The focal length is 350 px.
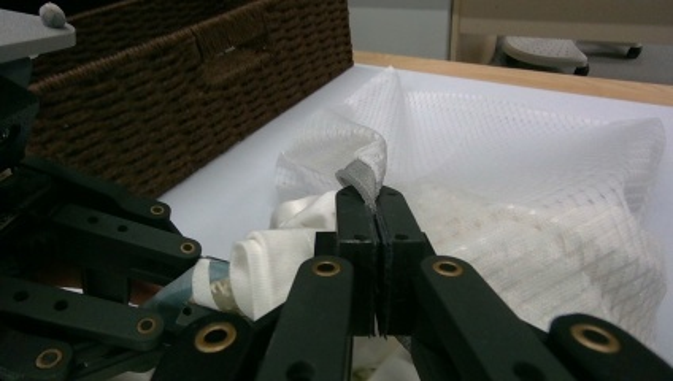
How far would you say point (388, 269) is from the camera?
0.257ft

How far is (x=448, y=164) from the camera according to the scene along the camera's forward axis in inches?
11.19

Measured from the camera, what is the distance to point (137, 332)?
10.3cm

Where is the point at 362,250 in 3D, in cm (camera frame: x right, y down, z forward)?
(0.6, 1.4, 7.9)

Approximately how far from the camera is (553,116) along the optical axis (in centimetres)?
31.0

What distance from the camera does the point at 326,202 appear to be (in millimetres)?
114

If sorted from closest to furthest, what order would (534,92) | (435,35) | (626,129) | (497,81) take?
(626,129) < (534,92) < (497,81) < (435,35)

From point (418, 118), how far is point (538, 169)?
4.79 inches

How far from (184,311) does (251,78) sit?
27.8 centimetres

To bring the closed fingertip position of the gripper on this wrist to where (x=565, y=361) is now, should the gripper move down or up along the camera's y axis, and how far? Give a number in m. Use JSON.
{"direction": "down", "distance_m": 0.019}

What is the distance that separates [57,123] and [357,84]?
304mm

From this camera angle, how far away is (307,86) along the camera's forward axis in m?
0.412

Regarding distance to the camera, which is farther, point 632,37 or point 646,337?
point 632,37

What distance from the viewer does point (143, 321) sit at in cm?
10.8

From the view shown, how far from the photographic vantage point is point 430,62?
0.461 m

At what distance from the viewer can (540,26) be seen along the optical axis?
120.0cm

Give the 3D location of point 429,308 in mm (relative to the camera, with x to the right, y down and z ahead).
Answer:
(18, 22, 65)

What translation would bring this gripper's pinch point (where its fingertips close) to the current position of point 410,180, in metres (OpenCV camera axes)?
(0.050, -0.014, 0.162)

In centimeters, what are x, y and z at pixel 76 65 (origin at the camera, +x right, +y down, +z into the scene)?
(-32.9, -15.8, 43.5)

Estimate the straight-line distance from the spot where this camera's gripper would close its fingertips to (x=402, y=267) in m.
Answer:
0.037

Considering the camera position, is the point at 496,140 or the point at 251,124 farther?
the point at 251,124

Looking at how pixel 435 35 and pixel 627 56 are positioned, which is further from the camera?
pixel 627 56

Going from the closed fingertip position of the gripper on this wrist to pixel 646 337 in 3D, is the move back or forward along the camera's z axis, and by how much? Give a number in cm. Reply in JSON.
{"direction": "forward", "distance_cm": 4.8}

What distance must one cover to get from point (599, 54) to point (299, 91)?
6.051ft

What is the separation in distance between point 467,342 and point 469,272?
21 millimetres

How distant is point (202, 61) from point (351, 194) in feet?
0.831

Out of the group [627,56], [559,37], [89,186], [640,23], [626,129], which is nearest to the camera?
[89,186]
